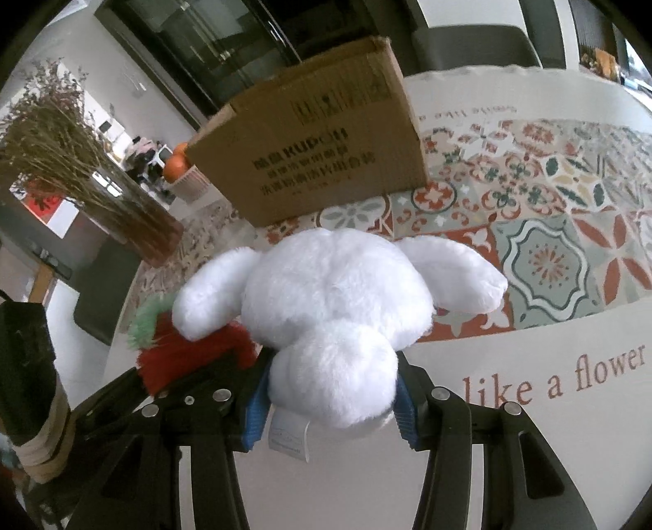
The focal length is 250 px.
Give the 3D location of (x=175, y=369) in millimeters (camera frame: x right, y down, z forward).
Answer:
(-79, 53, 107)

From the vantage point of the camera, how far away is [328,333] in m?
0.075

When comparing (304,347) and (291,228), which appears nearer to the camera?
(304,347)

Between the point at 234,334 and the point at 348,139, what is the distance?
187mm

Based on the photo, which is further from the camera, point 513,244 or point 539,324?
point 513,244

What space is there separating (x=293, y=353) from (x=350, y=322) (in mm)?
20

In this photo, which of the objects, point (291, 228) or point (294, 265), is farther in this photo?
point (291, 228)

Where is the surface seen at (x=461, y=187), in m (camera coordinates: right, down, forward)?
(0.140, -0.083, 0.230)

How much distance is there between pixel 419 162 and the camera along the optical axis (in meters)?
0.222

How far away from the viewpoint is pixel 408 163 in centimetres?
22.5

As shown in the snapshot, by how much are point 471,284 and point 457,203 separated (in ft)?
0.533

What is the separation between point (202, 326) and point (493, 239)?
0.223 m

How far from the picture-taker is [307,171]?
250 mm

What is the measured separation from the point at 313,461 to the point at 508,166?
34.6 centimetres

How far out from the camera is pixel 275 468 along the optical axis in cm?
16.1

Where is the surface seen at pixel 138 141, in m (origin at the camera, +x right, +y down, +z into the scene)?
(-1.440, -0.975, 1.392)

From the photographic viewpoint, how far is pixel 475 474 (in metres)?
0.102

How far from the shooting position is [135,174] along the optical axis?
142.0cm

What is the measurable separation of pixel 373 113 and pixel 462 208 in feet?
0.395

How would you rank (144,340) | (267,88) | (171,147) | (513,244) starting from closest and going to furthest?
(144,340) < (513,244) < (267,88) < (171,147)

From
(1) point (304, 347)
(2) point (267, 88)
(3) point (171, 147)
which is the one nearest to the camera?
(1) point (304, 347)

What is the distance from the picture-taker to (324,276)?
8.5 centimetres

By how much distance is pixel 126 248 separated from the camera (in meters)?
0.411
